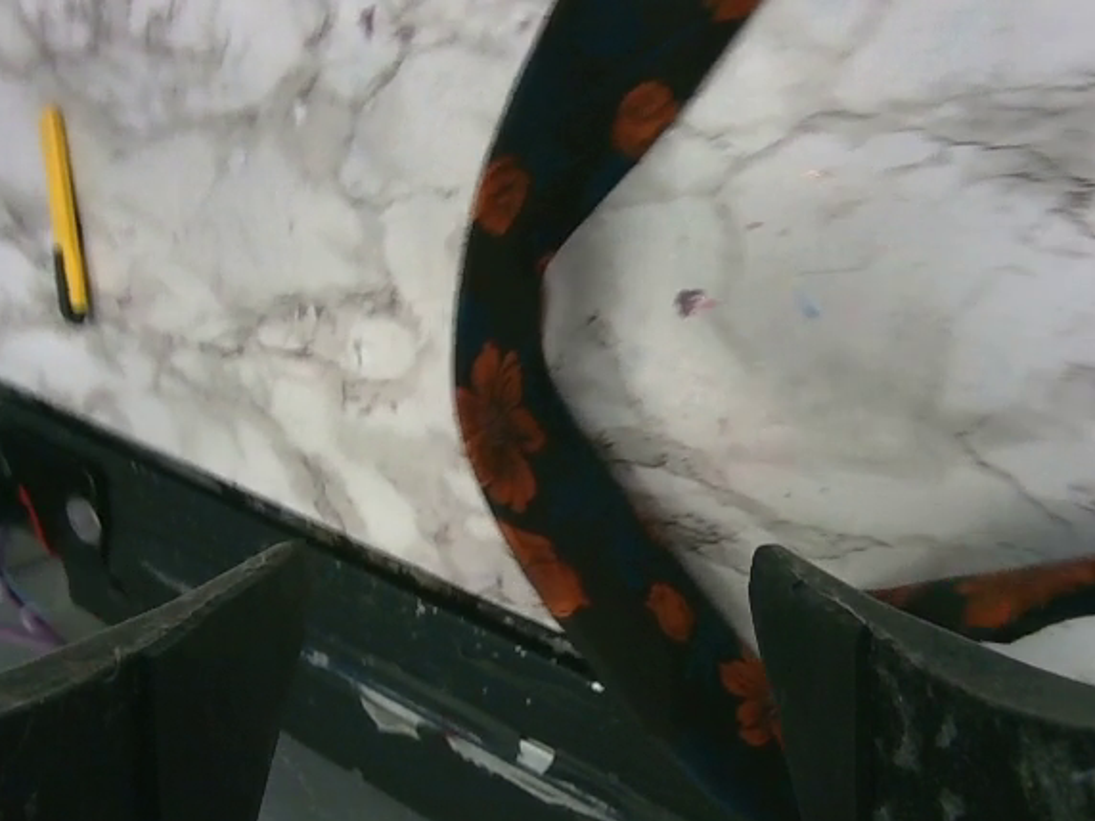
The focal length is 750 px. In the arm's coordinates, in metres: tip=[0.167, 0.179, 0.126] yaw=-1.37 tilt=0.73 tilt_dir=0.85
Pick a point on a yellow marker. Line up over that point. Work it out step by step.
Yellow marker: at (67, 234)
Going straight down, the gripper lands at: (710, 426)
Error right in the picture ≈ -0.324 m
Error up in the picture ≈ 0.066 m
Picture right, in the arm's axes = (cos(yaw), sin(yaw)) = (cos(-1.37), sin(-1.37)) = (0.199, -0.980)
Picture up, in the arm's axes = (-sin(yaw), cos(yaw)) = (0.980, 0.199)
Move = error right × picture right + error up × picture up = -0.324 × (0.199, -0.980) + 0.066 × (0.980, 0.199) = (0.000, 0.331) m
Target = tip + move = (0.167, 0.179) + (0.000, 0.331) = (0.167, 0.510) m
Distance to move = √(0.000² + 0.331²) = 0.331 m
Already lined up (within 0.02 m)? 0.331 ≥ 0.02, so no
